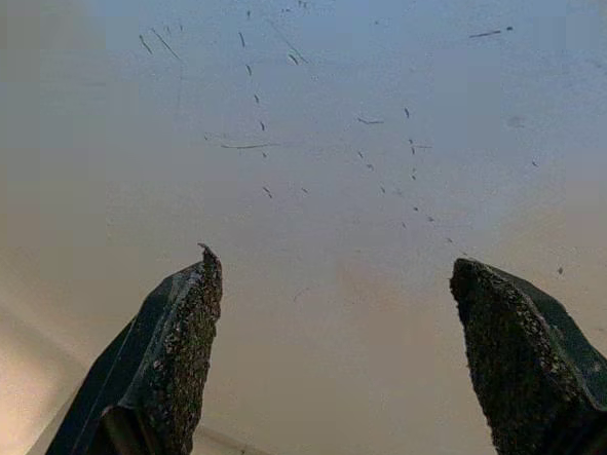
Question: What's the distance between the point at (513, 385) and the point at (191, 272) in centimeters? Number only.
Answer: 7

Question: camera to the point at (589, 434) distance pls
Report lengths in centimeters. Number only.
Answer: 7

Question: Can you tell me whether the point at (553, 363) or the point at (191, 272) is closer to the camera?
Answer: point at (553, 363)

